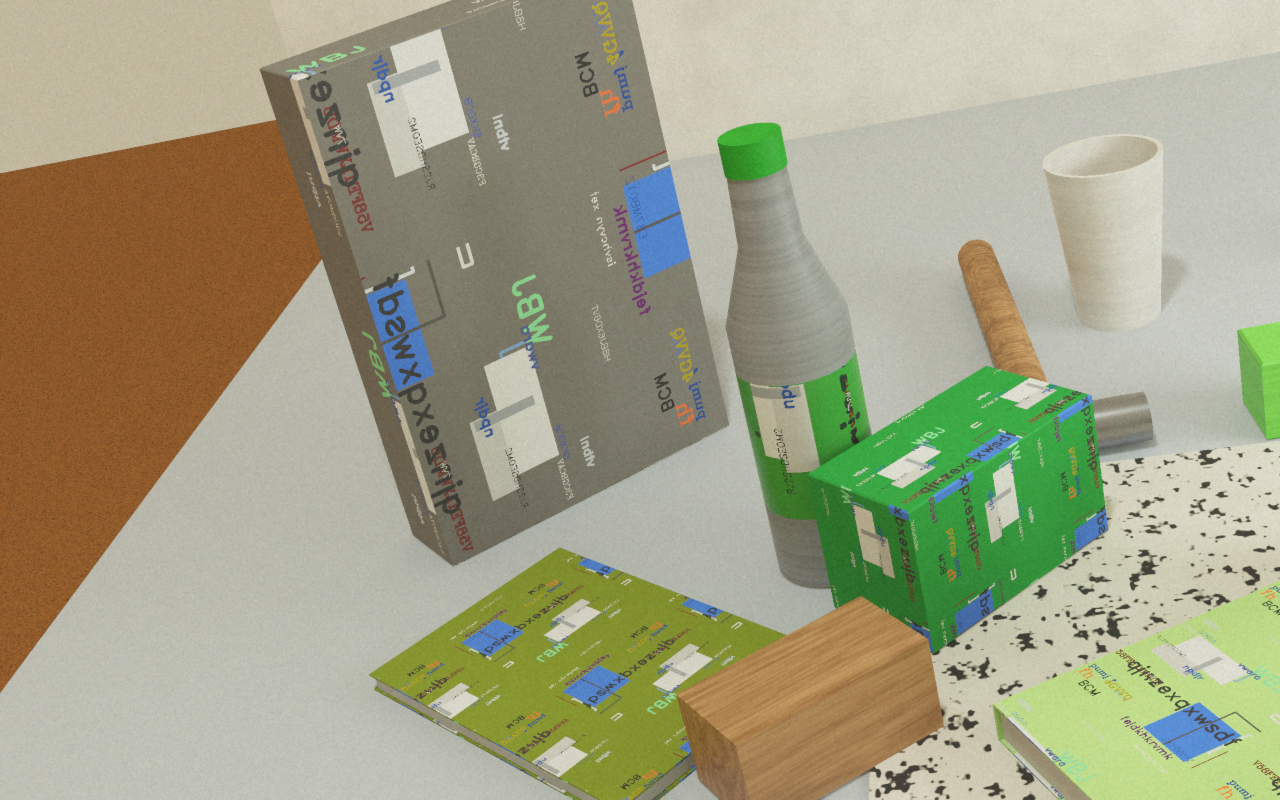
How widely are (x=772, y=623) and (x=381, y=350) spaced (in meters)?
0.255

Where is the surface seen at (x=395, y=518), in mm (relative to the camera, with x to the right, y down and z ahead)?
(-149, 72, 1028)

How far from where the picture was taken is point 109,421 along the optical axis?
3.393m

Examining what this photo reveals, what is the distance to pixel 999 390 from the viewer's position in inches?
32.70

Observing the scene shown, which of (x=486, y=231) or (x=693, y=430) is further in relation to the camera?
(x=693, y=430)

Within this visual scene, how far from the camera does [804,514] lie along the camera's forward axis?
0.835m

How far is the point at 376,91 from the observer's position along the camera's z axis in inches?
33.84

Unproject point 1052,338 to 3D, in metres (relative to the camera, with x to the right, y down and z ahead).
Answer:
(0.255, -0.038, 1.046)

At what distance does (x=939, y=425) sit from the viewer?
81.3 cm

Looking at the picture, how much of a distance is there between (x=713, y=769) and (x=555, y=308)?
323mm

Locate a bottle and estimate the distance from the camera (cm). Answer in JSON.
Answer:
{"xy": [787, 347], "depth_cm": 79.3}

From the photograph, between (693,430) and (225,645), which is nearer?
(225,645)

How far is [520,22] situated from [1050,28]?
0.698 meters

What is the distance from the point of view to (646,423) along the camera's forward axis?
39.52 inches

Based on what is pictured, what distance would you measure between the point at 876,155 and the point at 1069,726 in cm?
81.3

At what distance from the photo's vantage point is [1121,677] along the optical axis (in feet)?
2.312

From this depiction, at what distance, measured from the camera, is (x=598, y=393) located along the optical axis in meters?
0.980

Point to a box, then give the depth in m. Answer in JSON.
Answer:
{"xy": [502, 255], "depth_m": 0.923}

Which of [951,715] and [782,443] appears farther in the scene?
[782,443]
